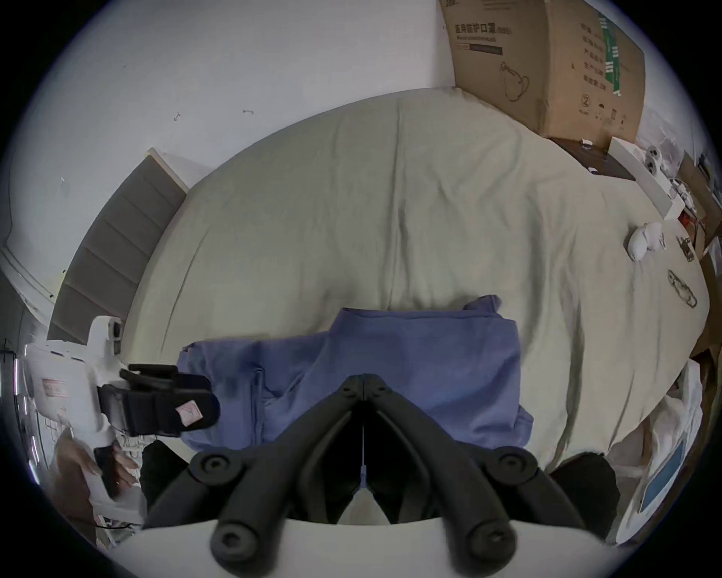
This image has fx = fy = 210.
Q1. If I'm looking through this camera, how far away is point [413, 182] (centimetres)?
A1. 31.0 centimetres

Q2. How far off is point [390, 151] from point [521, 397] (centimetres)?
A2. 45.6 centimetres

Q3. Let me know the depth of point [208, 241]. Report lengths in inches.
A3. 17.0 inches

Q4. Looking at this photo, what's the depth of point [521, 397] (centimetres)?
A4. 14.6 centimetres

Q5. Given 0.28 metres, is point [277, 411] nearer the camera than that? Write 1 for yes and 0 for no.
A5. 1

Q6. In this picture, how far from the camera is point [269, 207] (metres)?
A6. 0.399 metres

